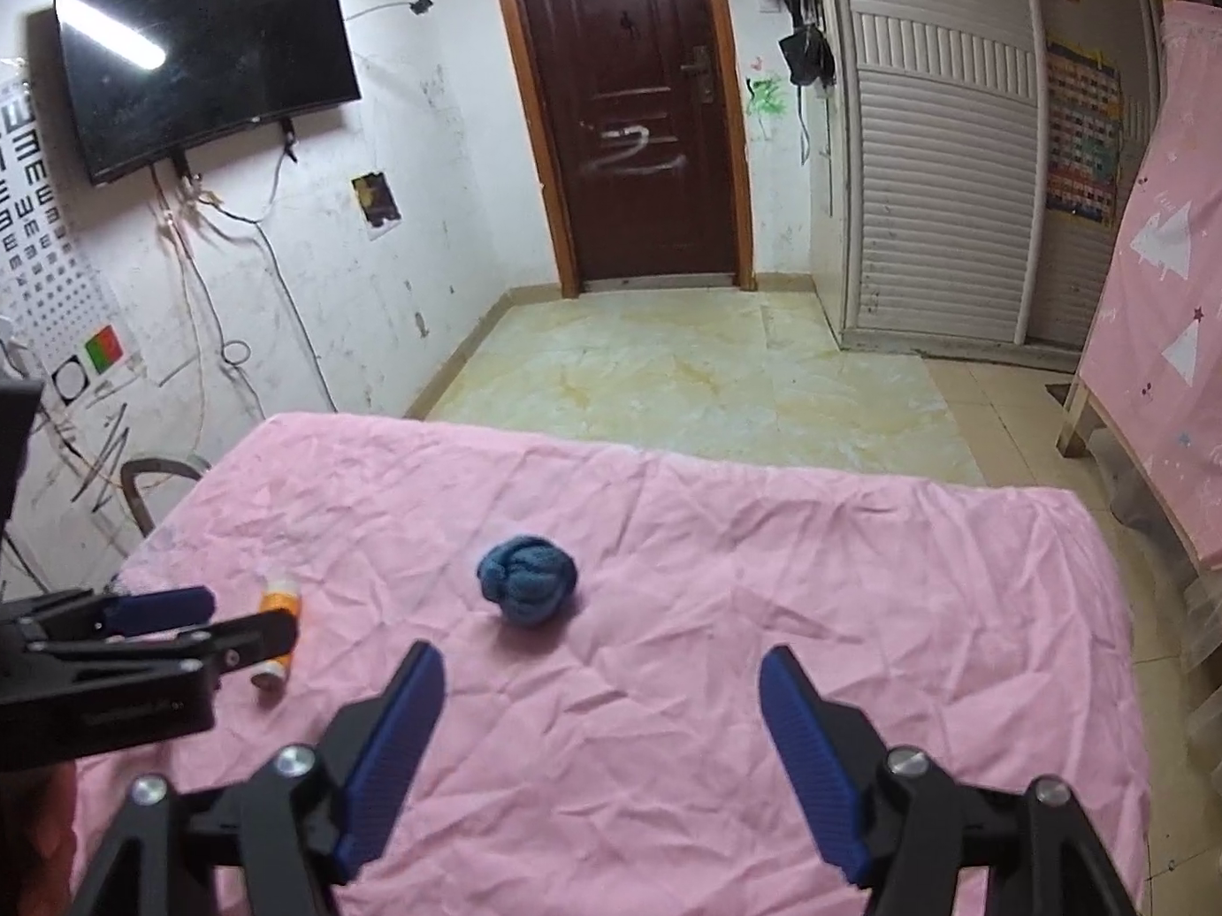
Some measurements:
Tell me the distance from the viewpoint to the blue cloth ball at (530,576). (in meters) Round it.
Its depth is about 0.20 m.
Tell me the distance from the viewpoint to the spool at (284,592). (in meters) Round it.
Its depth is about 0.23 m.
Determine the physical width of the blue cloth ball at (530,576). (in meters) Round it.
I'd estimate 0.03 m.
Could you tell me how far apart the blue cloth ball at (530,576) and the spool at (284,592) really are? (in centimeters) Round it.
Roughly 13 cm in a straight line.
